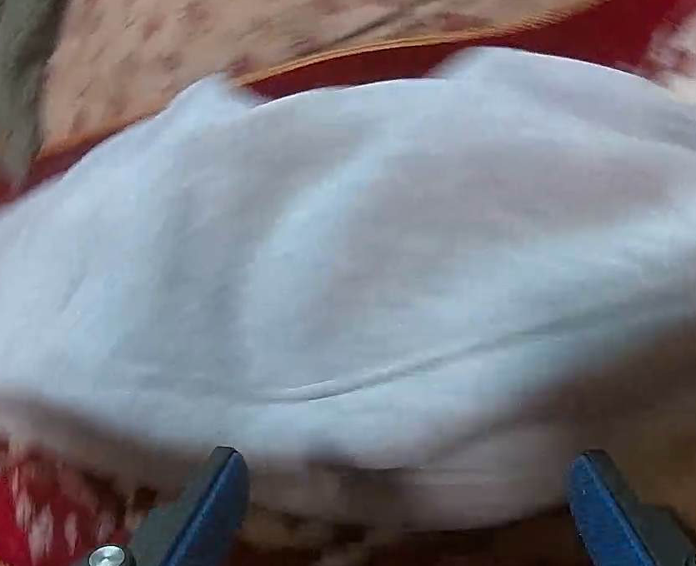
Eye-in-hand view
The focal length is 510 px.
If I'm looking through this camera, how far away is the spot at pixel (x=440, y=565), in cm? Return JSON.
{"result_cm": 16.2}
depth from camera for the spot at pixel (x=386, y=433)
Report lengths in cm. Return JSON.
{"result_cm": 13.9}
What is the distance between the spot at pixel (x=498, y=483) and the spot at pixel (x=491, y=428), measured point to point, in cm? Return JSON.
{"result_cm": 2.1}
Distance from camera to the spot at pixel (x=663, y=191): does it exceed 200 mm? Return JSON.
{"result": false}
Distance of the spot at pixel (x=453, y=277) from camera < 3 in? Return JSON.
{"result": false}
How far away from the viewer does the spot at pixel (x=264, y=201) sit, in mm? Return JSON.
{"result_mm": 202}
